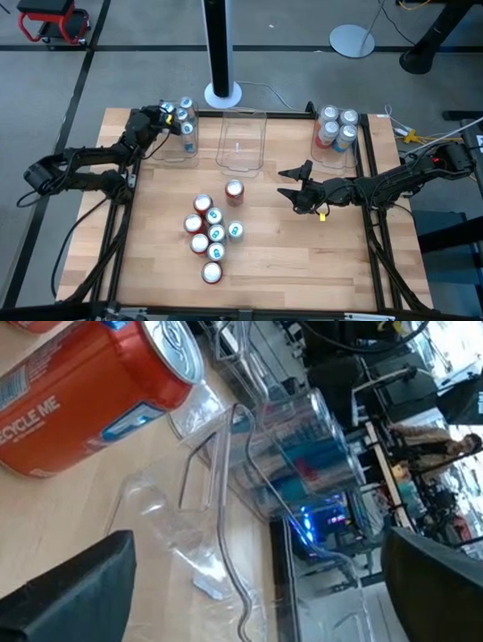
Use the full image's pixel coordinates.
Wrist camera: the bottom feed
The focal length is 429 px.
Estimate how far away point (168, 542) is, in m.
0.364
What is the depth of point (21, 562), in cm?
23.4
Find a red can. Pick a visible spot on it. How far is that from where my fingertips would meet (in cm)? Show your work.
Where the fingertips would meet: at (254, 552), depth ≈ 10.9 cm
Red can: at (94, 374), depth ≈ 20.3 cm
Forward = object depth − fingertip depth = 20.3 − 10.9 = 9.4 cm
Right of the fingertips ≈ -6.7 cm
Down from the fingertips ≈ -6.8 cm
Straight-line distance = √(forward² + right² + down²) = √(9.4² + (-6.7)² + (-6.8)²) = 13.4 cm
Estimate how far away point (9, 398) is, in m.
0.222
